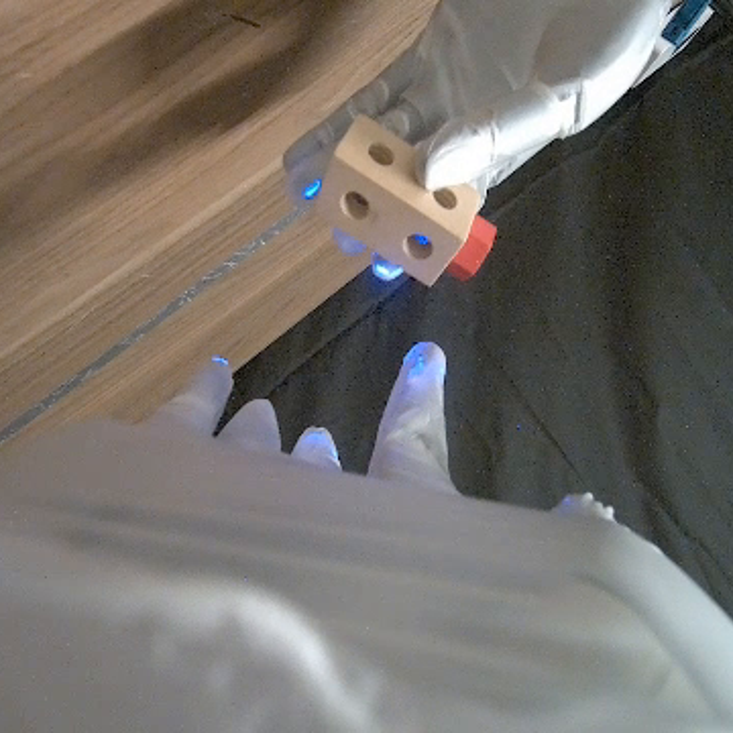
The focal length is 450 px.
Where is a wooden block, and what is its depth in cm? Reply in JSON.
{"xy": [408, 220], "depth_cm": 18.4}
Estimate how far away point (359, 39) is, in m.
0.316
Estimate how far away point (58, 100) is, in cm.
21.3
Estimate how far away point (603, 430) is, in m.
0.708
